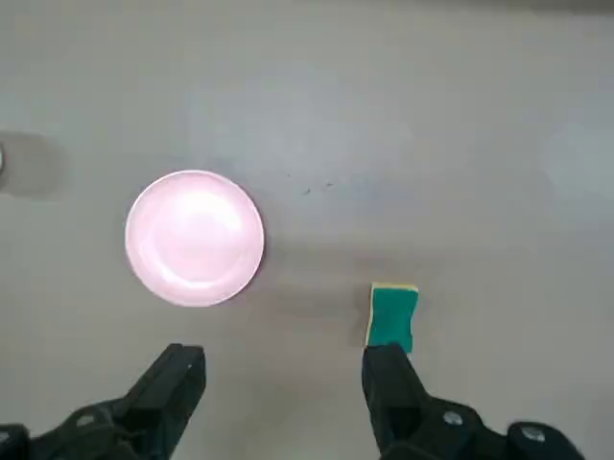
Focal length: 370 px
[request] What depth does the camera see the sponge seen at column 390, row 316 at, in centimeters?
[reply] 55
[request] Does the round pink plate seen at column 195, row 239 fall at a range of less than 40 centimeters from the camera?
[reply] No.
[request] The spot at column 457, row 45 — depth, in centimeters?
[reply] 53
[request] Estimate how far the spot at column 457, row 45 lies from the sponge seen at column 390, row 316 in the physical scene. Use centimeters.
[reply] 41
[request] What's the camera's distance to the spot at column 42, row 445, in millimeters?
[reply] 84
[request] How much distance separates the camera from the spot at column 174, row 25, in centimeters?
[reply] 52
